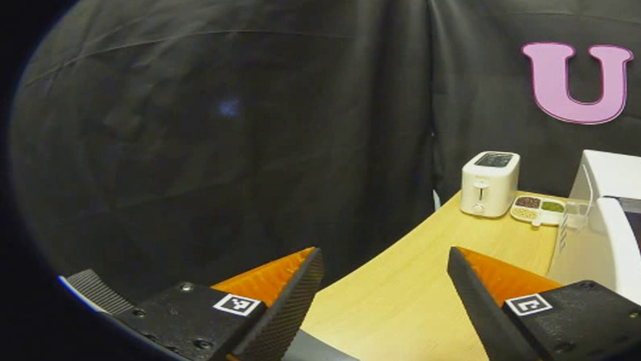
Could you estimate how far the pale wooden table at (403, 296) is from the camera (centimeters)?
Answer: About 38.7 centimeters.
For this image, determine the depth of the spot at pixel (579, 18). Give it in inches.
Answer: About 10.0 inches.
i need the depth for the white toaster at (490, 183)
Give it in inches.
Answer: About 19.9 inches.
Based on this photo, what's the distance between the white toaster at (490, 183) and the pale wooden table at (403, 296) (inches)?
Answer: About 14.2 inches.
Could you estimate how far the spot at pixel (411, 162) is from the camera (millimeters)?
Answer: About 789 millimeters.
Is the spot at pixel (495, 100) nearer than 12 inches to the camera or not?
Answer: Nope.
